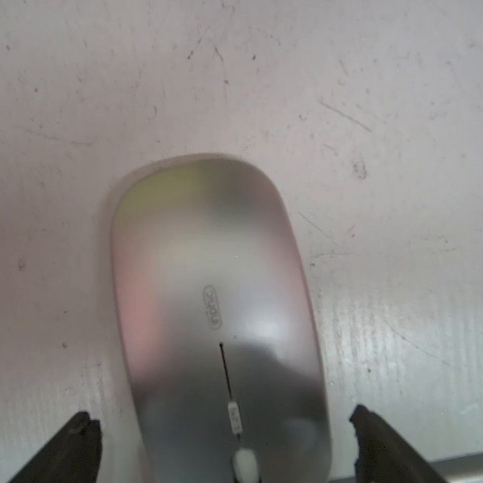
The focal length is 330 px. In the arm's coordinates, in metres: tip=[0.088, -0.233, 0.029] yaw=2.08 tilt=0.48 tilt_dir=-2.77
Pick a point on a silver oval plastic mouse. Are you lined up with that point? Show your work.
Silver oval plastic mouse: at (216, 319)
Spot straight below the gripper: (222, 432)
Error right in the picture ≈ -0.001 m
Error up in the picture ≈ 0.031 m
Picture right, in the arm's axes = (cos(yaw), sin(yaw)) = (cos(2.08), sin(2.08)) = (-0.487, 0.873)
Picture up, in the arm's axes = (-sin(yaw), cos(yaw)) = (-0.873, -0.487)
Move = error right · picture right + error up · picture up = -0.001 · (-0.487, 0.873) + 0.031 · (-0.873, -0.487) = (-0.027, -0.016) m
Target = tip + move = (0.088, -0.233) + (-0.027, -0.016) = (0.061, -0.249) m
Length of the move = √((-0.027)² + (-0.016)²) = 0.031 m
Lined up (within 0.02 m)? 0.031 ≥ 0.02, so no
